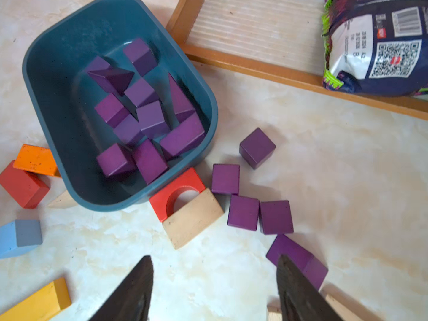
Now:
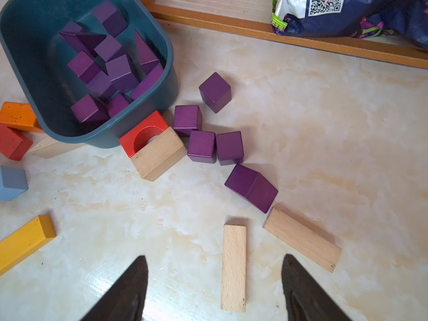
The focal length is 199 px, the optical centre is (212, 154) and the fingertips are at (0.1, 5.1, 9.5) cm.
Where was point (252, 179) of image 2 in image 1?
[305, 262]
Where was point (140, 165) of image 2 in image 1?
[173, 233]
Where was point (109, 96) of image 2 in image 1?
[137, 141]
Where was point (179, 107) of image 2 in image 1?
[217, 166]
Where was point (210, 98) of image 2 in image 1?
[250, 155]
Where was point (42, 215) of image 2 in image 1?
[57, 280]
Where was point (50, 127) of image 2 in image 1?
[75, 189]
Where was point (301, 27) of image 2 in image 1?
[358, 87]
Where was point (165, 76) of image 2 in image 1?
[210, 139]
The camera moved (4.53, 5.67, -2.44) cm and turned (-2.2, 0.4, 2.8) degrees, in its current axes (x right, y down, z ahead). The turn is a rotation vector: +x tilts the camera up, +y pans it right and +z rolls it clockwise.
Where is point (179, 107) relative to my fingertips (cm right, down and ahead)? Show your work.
Match in image 1: (217, 166)
Lens distortion: small, but non-square pixels can throw off triangulation
Depth by eye: about 24.1 cm
Right of the camera: about -4.0 cm
Down from the camera: about -5.2 cm
Offset = (right, down, depth) - fingertips = (-4.0, -5.2, 24.1) - (0.1, 5.1, 9.5) = (-4.1, -10.3, 14.6) cm
Between the fingers? no
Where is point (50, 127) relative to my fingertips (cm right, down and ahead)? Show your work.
Match in image 1: (75, 189)
Lens distortion: small
Without the rotation = (75, 189) rotated by (2.2, -0.4, -2.8) degrees = (76, 188)
Shift in y = 188 - 127 = 61 px
Pixels from centre = 188 - 154 = 34 px
Depth = (focal length * move down - pixels from centre * move ahead) / shift = (199 * 5.67 - 34 * (-2.44)) / 61 = (1128.33 - (-82.96)) / 61 = 1211.29 / 61 = 19.9 cm
Right of the camera: about -16.2 cm
Down from the camera: about -2.4 cm
Offset = (right, down, depth) - fingertips = (-16.2, -2.4, 19.9) - (0.1, 5.1, 9.5) = (-16.3, -7.5, 10.4) cm
Between the fingers? no
